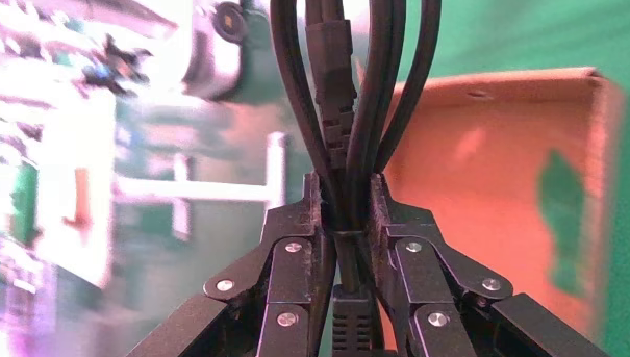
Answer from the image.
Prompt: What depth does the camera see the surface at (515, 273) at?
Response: 307 mm

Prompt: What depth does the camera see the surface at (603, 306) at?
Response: 271 mm

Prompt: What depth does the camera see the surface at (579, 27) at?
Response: 285 mm

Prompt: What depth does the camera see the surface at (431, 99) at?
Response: 341 mm

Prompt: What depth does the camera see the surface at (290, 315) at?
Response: 96 mm

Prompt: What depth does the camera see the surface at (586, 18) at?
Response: 283 mm

